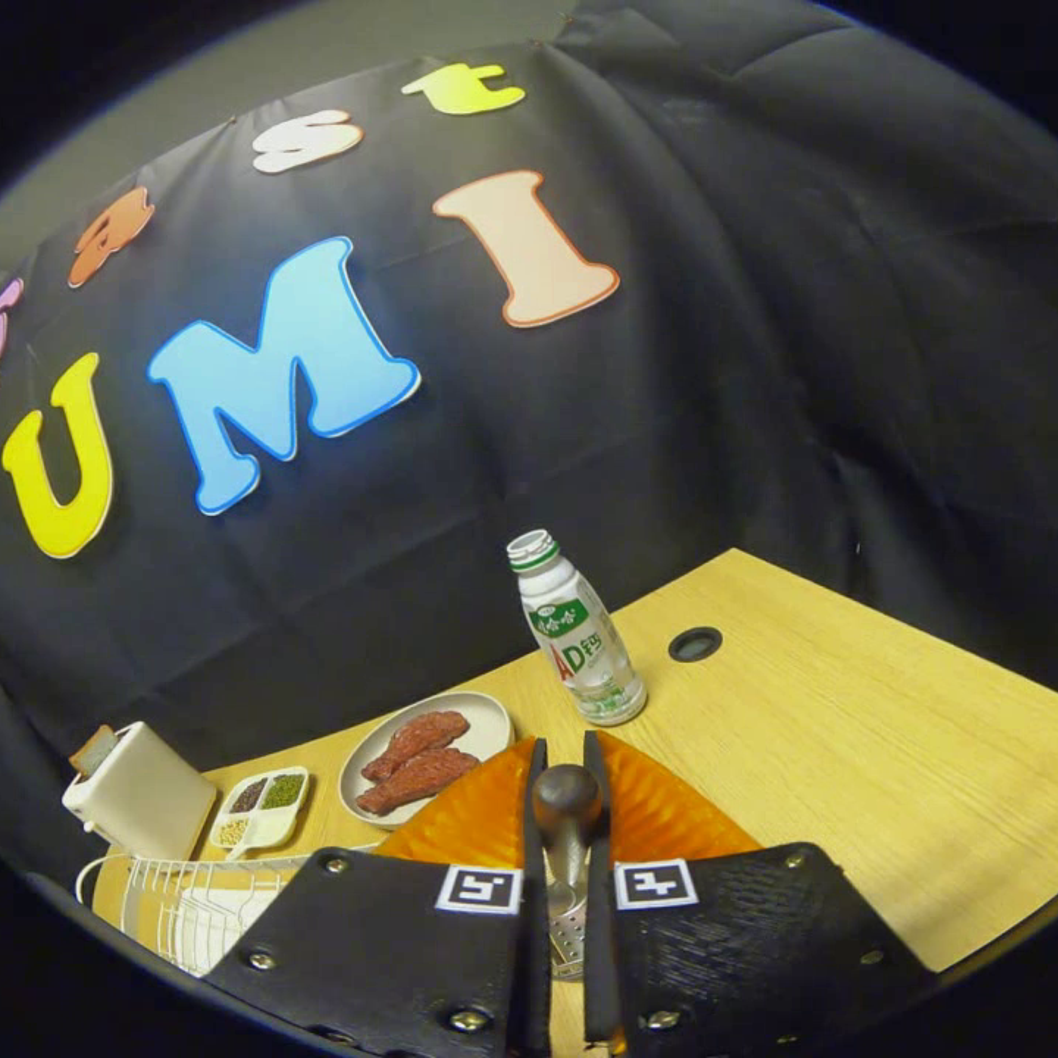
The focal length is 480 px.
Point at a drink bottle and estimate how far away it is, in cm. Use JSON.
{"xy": [578, 632], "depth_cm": 35.3}
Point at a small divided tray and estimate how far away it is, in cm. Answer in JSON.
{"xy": [262, 808], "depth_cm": 39.8}
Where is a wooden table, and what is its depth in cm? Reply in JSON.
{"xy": [907, 764], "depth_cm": 21.2}
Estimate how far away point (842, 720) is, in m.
0.281
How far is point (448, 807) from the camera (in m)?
0.097
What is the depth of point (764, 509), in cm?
67.5
